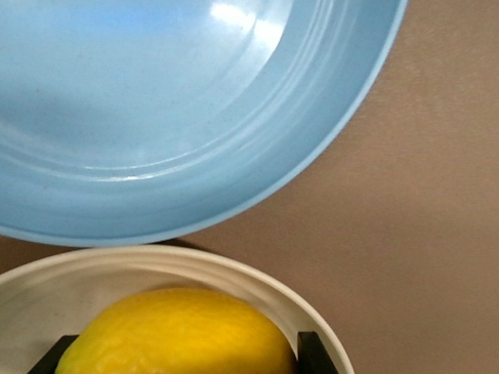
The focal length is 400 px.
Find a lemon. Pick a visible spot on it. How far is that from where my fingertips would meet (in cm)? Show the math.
Where the fingertips would meet: pixel (190, 340), depth ≈ 16.4 cm
Lemon: pixel (174, 364), depth ≈ 11.4 cm
Ahead = object depth - fingertip depth = 11.4 - 16.4 = -5.0 cm
Right of the fingertips ≈ -0.1 cm
Down from the fingertips ≈ -1.1 cm
Distance = √(ahead² + right² + down²) = √((-5.0)² + (-0.1)² + (-1.1)²) = 5.1 cm
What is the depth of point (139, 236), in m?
0.126
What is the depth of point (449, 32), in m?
0.151
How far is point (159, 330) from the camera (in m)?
0.121
